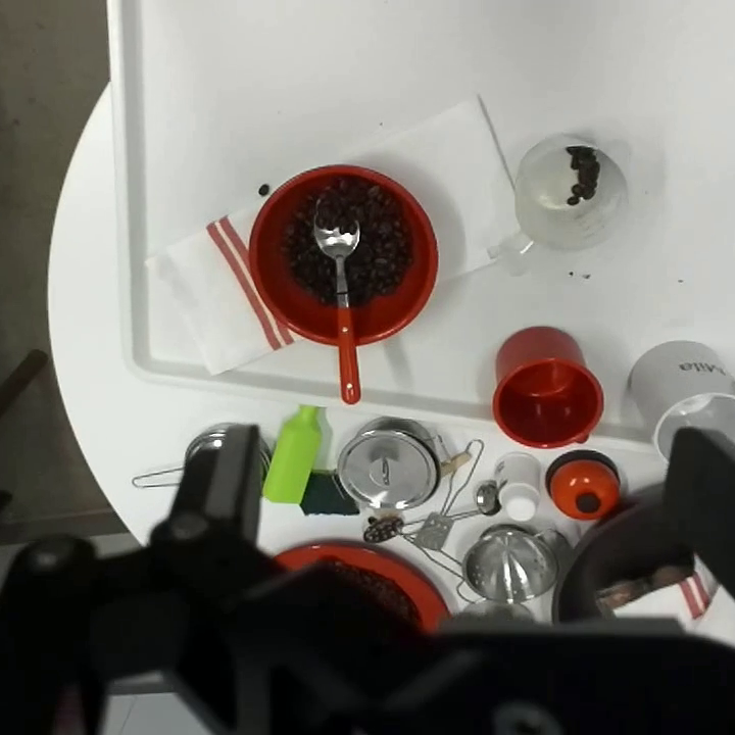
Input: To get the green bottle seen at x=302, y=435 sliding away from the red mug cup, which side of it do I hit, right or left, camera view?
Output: Right
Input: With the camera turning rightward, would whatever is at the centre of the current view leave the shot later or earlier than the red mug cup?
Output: Earlier
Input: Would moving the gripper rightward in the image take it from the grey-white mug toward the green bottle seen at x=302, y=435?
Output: No
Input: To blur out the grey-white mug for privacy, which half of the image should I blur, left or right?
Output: Right
